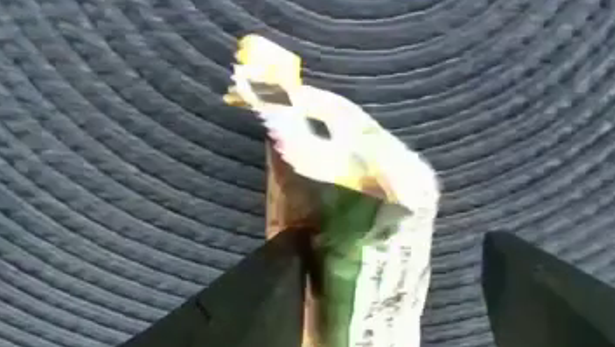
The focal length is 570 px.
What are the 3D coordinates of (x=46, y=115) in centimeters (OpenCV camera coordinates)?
(-5.0, -1.1, 11.2)

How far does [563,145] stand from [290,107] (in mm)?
65

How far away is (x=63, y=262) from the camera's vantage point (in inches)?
5.12

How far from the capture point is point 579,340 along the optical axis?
2.70 inches

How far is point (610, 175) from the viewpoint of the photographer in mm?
122

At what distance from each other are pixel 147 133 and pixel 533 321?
3.10 inches

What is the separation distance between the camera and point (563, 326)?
7.2 centimetres

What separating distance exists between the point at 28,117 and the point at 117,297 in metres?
0.05

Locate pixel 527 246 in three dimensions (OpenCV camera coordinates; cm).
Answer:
(3.7, 1.2, 9.3)

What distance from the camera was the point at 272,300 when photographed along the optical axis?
0.248 ft

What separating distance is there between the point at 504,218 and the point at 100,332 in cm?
10.0

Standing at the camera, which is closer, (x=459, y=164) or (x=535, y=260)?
(x=535, y=260)

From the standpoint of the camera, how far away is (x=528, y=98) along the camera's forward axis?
0.11 meters

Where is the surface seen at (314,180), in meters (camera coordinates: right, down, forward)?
(0.001, 0.001, 0.091)

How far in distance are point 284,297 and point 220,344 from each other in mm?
19

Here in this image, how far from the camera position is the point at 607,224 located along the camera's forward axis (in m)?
0.13

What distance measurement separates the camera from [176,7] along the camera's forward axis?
0.10 meters

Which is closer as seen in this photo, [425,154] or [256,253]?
[256,253]

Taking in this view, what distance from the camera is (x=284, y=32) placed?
10.4 cm

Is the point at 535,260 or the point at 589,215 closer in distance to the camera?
the point at 535,260

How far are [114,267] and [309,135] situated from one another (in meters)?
0.07
